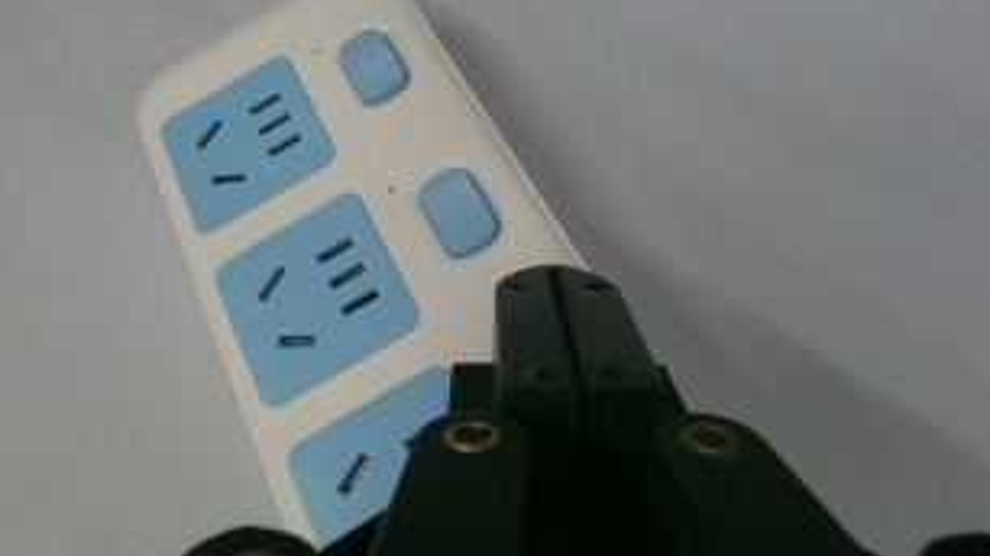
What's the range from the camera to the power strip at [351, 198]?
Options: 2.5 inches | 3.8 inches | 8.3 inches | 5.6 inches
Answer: 5.6 inches
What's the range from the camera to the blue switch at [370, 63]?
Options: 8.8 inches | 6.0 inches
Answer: 6.0 inches
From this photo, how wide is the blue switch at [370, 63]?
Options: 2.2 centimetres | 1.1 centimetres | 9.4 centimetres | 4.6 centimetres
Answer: 1.1 centimetres
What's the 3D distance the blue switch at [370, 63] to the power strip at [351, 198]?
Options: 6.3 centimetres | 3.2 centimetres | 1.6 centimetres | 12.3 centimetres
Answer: 3.2 centimetres
